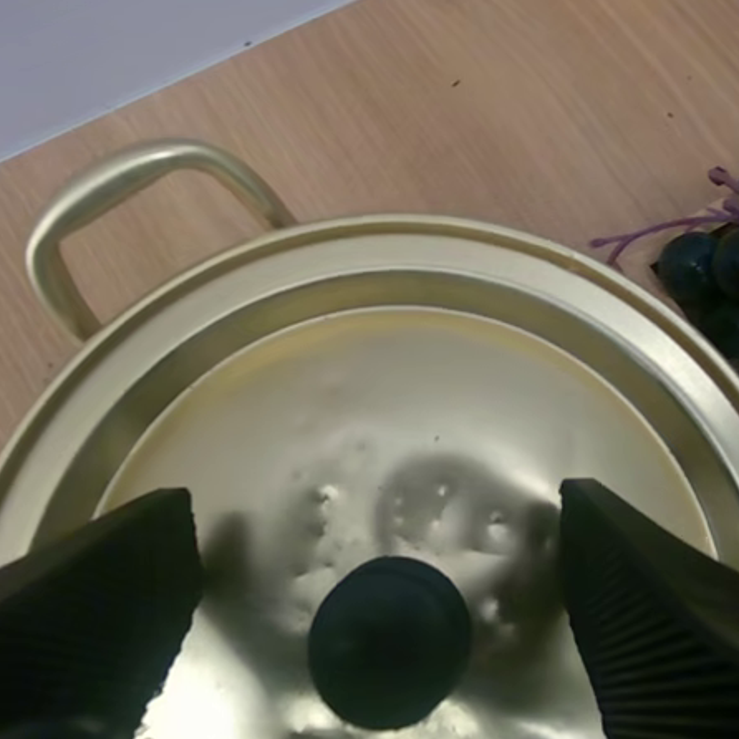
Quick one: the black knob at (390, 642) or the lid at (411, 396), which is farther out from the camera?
the lid
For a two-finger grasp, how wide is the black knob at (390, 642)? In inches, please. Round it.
1 in
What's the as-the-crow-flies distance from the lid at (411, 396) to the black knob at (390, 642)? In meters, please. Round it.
0.05 m
